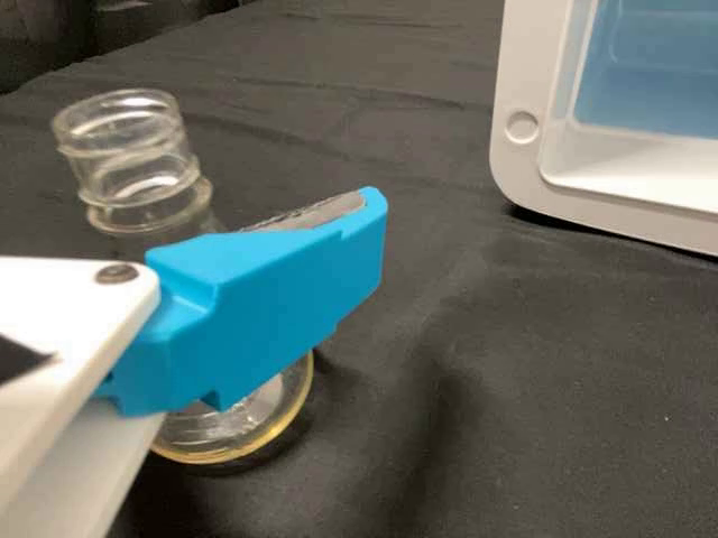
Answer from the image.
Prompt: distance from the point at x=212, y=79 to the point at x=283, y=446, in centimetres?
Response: 48.9 centimetres.

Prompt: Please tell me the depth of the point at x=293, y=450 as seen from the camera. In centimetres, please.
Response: 20.4 centimetres.

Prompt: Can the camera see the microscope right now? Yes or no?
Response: No.

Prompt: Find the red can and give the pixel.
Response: Not visible.

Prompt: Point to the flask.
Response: x=132, y=158

